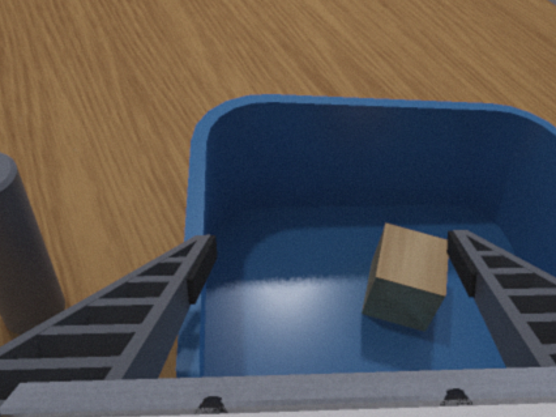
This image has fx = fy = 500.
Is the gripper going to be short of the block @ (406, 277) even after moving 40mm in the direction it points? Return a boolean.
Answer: true
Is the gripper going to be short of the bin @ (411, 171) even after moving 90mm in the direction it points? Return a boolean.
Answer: true
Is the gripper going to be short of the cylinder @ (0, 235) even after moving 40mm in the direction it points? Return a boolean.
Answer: false
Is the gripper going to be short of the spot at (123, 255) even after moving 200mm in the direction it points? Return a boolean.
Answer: false
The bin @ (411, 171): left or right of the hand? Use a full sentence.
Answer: Relative to my fingers, the bin @ (411, 171) is on my right.
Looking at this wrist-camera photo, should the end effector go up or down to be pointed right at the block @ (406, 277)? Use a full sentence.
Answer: In the wrist camera image, pointing straight at the block @ (406, 277) requires the gripper to move down.
